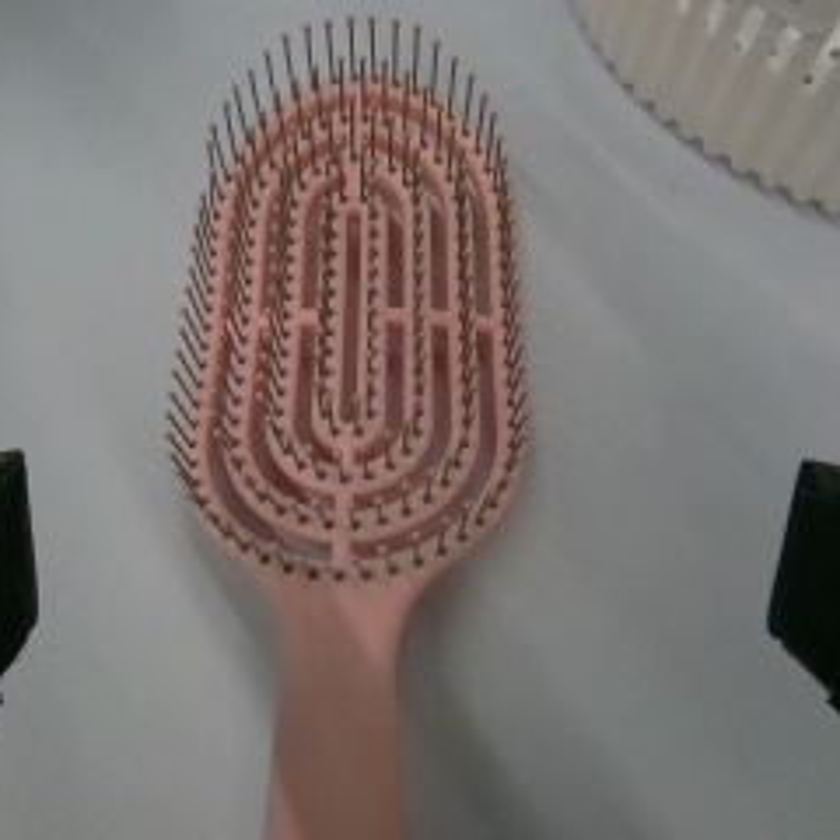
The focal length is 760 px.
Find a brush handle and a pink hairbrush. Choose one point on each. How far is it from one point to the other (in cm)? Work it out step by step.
Brush handle: at (337, 743), depth ≈ 12.3 cm
Pink hairbrush: at (348, 418), depth ≈ 15.4 cm
Gap across the image ≈ 5.3 cm
Depth gap = 15.4 − 12.3 = 3.1 cm
Straight-line distance = √(gap across the image² + depth gap²) = √(5.3² + 3.1²) = 6.1 cm
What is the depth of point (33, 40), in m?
0.22
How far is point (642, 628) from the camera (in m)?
0.15
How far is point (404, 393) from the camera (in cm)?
15.6
